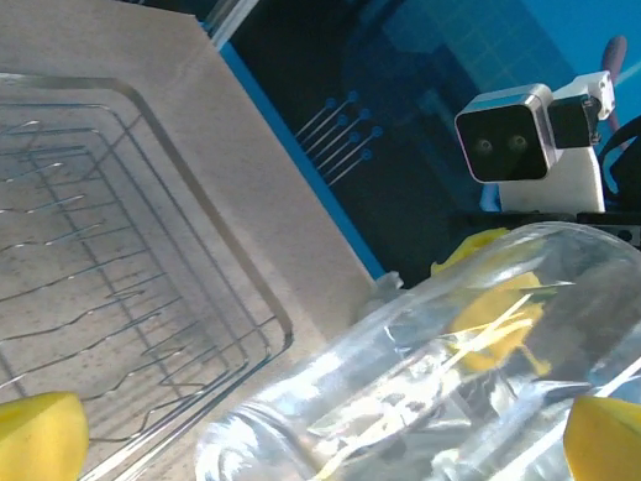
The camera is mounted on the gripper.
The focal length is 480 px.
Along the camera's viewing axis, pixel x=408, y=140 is 786 millimetres out.
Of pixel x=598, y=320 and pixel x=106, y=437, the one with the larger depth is pixel x=106, y=437.
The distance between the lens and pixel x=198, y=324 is 514 millimetres.
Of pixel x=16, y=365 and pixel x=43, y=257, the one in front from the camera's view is pixel x=16, y=365.
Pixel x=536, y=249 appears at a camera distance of 164 millimetres.
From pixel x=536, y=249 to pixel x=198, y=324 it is 414 millimetres.
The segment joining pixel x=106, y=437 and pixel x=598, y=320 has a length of 383 millimetres.
